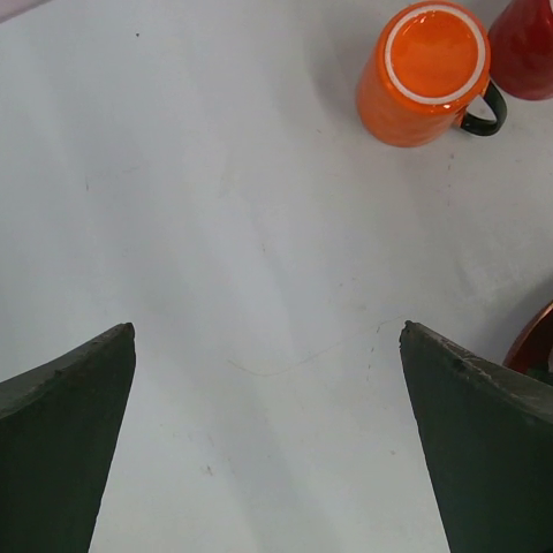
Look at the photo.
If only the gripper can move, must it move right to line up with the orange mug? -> Yes
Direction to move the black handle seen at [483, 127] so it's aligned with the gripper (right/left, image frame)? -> Left
